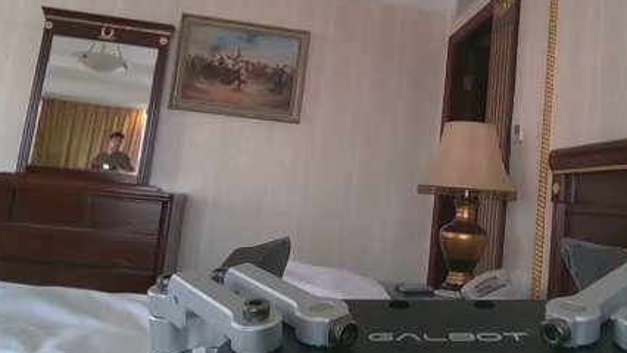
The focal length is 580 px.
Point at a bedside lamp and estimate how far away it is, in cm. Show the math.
Location: (467, 168)
Edges: (449, 122), (482, 251)
Size in pixels = √((482 - 449)² + (251 - 122)²) = 133 px
Real size ≈ 57.3 cm
Distance from the camera = focal length · real size / size in pixels = 580 · 57.3 / 133 = 249.9 cm
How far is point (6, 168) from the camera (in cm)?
326.2
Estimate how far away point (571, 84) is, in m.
2.169
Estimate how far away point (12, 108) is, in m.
3.310
